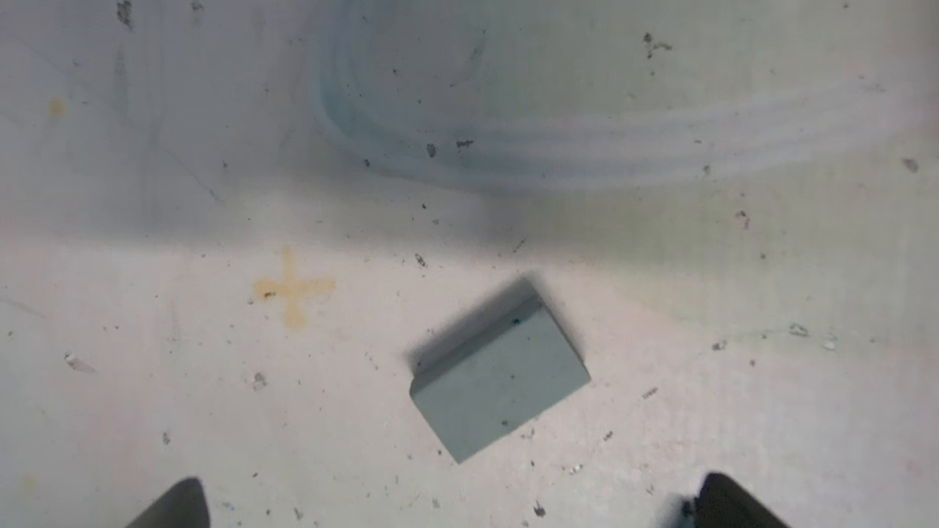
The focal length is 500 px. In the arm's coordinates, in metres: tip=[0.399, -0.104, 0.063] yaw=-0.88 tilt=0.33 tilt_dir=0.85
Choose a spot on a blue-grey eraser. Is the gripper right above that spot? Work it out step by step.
Blue-grey eraser: pixel (514, 368)
Spot straight below the gripper: (458, 378)
Error right in the image ≈ 0.015 m
Error up in the image ≈ 0.004 m
Image right, in the arm's axes = (cos(yaw), sin(yaw)) = (cos(-0.88), sin(-0.88)) = (0.637, -0.771)
Image up, in the arm's axes = (-sin(yaw), cos(yaw)) = (0.771, 0.637)
Move = error right * image right + error up * image up = 0.015 * (0.637, -0.771) + 0.004 * (0.771, 0.637) = (0.013, -0.009) m
New position = tip + move = (0.399, -0.104) + (0.013, -0.009) = (0.412, -0.113) m
Length of the move = sqrt(0.013^2 + (-0.009)^2) = 0.016 m
Lined up (within 0.02 m)? 0.016 < 0.02, so yes
